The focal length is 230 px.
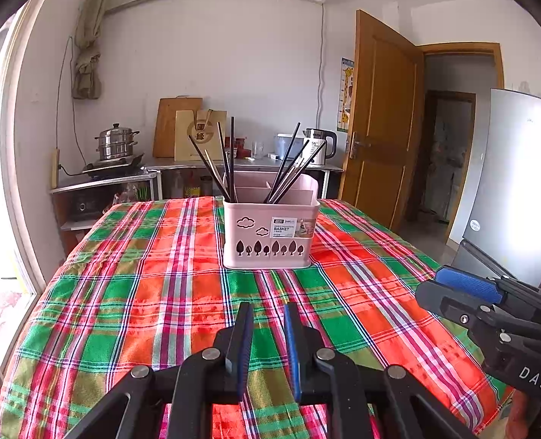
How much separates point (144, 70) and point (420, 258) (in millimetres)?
1875

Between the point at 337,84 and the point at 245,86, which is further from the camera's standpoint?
the point at 337,84

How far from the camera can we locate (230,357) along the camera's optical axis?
7.1 cm

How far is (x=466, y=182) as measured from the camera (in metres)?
2.045

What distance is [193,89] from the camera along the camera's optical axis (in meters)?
1.411

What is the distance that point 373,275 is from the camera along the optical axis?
1.201 feet

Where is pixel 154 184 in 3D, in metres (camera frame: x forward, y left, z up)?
(1.155, 0.629, 0.206)

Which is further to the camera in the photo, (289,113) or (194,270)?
(289,113)

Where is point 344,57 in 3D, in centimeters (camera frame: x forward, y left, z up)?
(156.0, -61.7, 140.9)

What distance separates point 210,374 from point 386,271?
1.292 feet

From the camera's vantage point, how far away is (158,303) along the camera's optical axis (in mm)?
264

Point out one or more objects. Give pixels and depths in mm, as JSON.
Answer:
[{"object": "kettle", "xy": [315, 135], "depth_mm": 1328}, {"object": "steel steamer pot", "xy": [116, 143], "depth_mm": 1117}, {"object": "pink utensil basket", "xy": [270, 234], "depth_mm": 355}, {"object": "wooden door", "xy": [384, 135], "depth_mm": 1466}, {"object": "cutting board", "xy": [165, 129], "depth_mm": 1413}, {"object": "plaid cloth", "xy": [141, 287], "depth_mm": 290}]

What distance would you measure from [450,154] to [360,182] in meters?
2.832

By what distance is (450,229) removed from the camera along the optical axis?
2311 mm

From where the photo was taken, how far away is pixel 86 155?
128.3 cm

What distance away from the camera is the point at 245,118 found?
1.590m

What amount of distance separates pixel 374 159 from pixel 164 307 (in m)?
1.625

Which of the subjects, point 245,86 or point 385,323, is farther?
point 245,86
